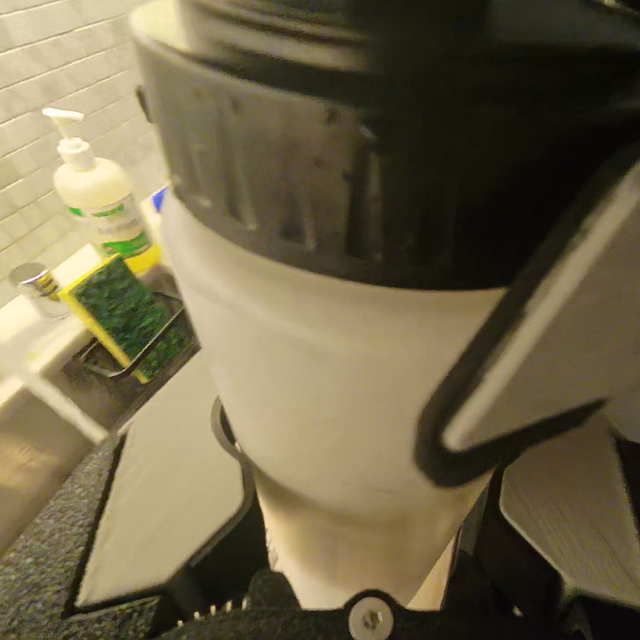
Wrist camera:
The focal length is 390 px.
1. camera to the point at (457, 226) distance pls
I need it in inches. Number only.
1.4
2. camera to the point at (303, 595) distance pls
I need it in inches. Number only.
4.3
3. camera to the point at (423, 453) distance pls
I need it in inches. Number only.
2.3
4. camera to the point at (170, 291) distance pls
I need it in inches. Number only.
26.0
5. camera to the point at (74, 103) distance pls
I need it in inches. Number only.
24.4
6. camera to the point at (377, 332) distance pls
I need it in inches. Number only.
1.8
